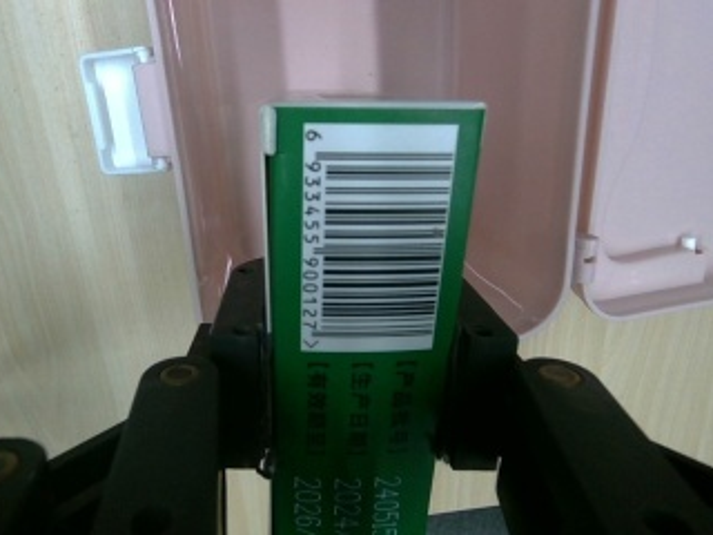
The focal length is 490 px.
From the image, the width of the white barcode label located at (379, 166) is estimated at 2.1cm.
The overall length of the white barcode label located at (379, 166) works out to 3.5cm.
